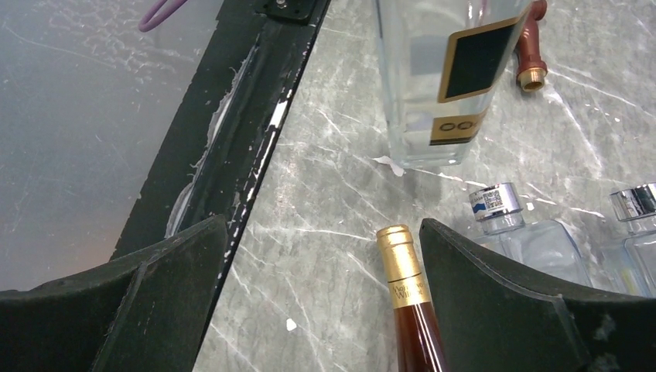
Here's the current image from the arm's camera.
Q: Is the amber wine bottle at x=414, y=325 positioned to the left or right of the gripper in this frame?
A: right
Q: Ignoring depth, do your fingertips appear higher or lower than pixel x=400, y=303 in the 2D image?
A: higher
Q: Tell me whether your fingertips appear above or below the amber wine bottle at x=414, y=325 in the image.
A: above
